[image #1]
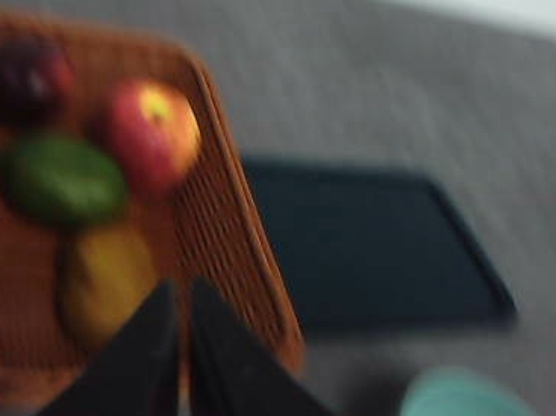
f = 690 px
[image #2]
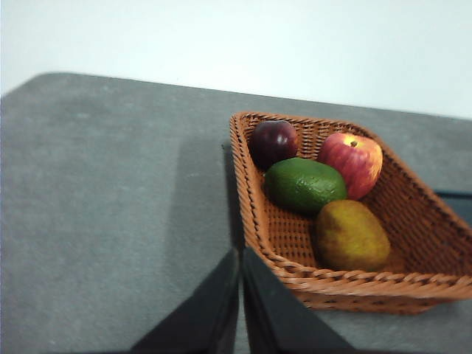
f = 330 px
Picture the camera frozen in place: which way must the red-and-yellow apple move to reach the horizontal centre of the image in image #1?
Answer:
right
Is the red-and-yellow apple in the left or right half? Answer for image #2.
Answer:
right
